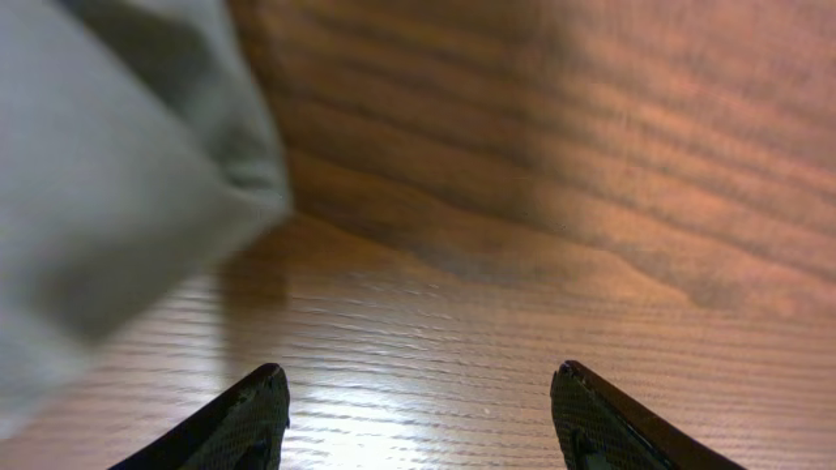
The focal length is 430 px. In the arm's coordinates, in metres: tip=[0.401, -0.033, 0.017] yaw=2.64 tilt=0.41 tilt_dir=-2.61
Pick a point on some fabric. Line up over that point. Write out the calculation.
Fabric: pixel (144, 180)
Spot straight below the gripper: (397, 342)
Error right in the picture ≈ -0.063 m
Error up in the picture ≈ 0.046 m
Picture right, in the arm's axes = (cos(yaw), sin(yaw)) = (cos(2.64), sin(2.64)) = (-0.877, 0.481)
Picture up, in the arm's axes = (-sin(yaw), cos(yaw)) = (-0.481, -0.877)
Move = error right × picture right + error up × picture up = -0.063 × (-0.877, 0.481) + 0.046 × (-0.481, -0.877) = (0.033, -0.071) m
New position = tip + move = (0.401, -0.033) + (0.033, -0.071) = (0.434, -0.104) m
Length of the move = √(0.033² + (-0.071)²) = 0.078 m
Lined up before moving (within 0.02 m)? 0.078 ≥ 0.02, so no
